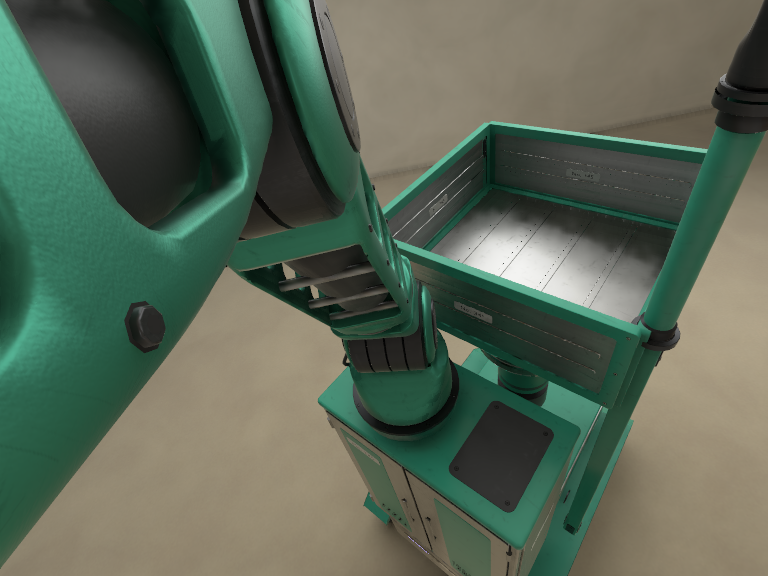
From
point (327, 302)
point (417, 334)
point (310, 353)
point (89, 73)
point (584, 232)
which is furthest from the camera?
point (310, 353)

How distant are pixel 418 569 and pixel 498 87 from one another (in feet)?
8.487

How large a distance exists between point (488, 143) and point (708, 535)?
48.20 inches

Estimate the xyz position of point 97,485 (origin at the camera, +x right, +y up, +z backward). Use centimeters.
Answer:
(-108.5, -74.8, -156.3)

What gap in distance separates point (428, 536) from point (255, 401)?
103.4cm

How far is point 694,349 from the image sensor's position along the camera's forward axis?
1551mm

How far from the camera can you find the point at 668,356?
1.548m

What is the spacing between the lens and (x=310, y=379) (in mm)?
1752

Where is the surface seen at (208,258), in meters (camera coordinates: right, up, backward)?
(-0.028, 0.005, -0.065)

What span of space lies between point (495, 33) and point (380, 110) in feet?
2.589

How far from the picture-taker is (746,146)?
1.056 feet

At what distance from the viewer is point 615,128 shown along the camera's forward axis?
2855 mm

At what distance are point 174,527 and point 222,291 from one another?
1203mm

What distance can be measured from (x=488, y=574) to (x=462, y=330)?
1.484 feet

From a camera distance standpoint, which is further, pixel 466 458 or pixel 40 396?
pixel 466 458

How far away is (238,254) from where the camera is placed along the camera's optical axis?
223 mm

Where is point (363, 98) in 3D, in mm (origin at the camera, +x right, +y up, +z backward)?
(-128, 1179, -2567)

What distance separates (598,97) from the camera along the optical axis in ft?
8.881

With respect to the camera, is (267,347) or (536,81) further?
(536,81)

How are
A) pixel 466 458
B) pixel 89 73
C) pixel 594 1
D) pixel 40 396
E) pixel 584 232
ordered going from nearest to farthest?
pixel 40 396 < pixel 89 73 < pixel 466 458 < pixel 584 232 < pixel 594 1

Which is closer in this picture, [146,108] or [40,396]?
[40,396]

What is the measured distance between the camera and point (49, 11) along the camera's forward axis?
0.061 metres

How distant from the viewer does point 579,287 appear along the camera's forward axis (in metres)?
0.752
